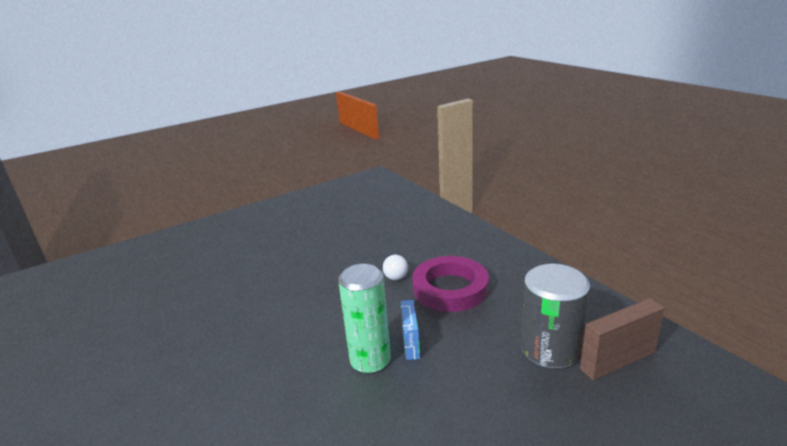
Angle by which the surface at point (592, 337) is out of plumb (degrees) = 0°
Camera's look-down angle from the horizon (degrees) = 28°
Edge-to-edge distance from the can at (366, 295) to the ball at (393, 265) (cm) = 14.5 cm
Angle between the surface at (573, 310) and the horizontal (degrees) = 90°
